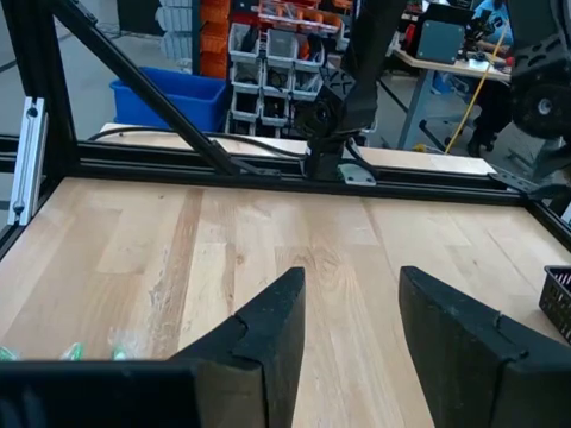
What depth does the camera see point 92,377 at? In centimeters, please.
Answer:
approx. 3.6 cm
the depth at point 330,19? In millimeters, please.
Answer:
approx. 1999 mm
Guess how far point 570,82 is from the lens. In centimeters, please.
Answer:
approx. 28.9 cm
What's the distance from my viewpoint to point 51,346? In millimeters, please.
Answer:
approx. 330 mm
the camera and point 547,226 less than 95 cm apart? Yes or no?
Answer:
yes
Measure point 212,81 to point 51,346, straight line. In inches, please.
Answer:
approx. 85.7 in
